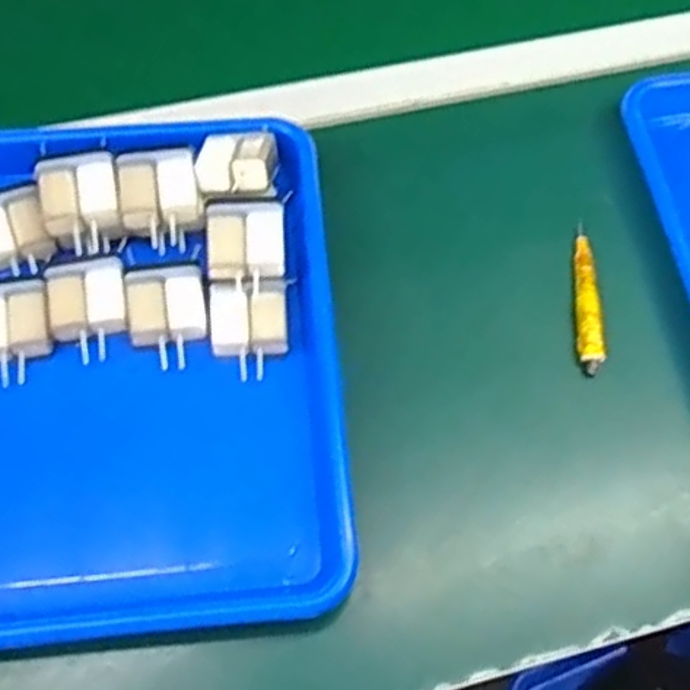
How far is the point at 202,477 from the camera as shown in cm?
53.7

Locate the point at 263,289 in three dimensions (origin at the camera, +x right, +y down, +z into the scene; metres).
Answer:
(-0.050, -0.034, 0.549)

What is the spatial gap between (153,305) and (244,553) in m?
0.162

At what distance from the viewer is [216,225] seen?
21.68 inches

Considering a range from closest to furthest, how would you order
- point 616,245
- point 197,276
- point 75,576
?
point 75,576, point 197,276, point 616,245

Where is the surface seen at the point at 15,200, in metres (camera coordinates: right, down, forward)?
(-0.212, -0.092, 0.579)

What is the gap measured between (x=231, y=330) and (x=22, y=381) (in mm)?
129

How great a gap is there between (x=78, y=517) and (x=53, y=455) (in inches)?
1.59

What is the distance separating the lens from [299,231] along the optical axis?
57.6 cm

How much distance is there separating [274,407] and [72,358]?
12.8 cm

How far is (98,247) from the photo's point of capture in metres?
0.564

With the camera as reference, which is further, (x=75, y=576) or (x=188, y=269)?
(x=188, y=269)

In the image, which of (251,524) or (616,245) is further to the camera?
(616,245)

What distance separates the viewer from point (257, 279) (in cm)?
54.7

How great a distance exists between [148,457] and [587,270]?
31.5 centimetres

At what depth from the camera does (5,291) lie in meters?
0.552

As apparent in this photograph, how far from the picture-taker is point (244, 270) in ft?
1.790

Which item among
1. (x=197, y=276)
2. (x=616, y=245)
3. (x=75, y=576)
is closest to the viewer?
(x=75, y=576)

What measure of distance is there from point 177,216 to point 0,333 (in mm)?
128

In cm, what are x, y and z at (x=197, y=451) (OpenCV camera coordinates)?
(-9.0, 6.5, 54.2)

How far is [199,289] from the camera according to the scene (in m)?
0.557

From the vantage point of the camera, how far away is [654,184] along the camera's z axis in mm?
616

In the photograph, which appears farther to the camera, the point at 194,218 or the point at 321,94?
the point at 321,94
